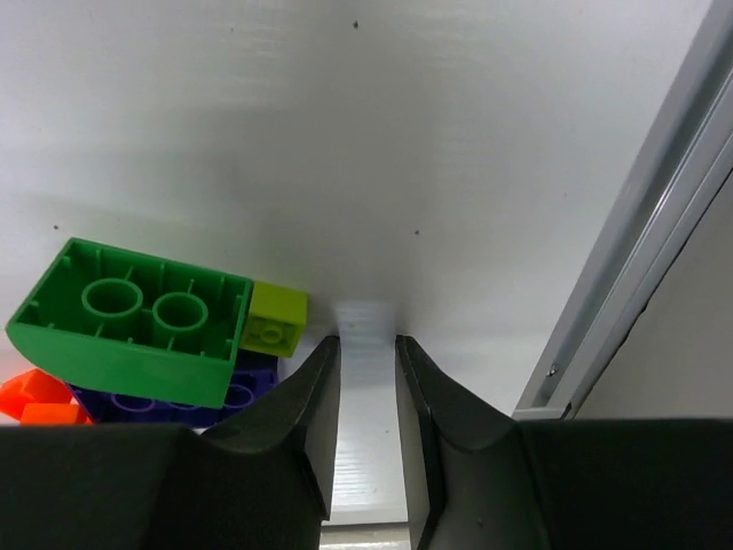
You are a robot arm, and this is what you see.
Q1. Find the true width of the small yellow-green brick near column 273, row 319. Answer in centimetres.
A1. 1.5cm

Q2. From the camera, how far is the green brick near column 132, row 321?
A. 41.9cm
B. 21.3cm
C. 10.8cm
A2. C

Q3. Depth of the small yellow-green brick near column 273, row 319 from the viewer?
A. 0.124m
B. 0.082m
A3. A

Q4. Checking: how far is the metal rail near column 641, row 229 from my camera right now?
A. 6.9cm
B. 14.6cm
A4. B

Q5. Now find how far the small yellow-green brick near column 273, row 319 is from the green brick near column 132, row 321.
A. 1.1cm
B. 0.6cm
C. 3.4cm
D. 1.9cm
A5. C

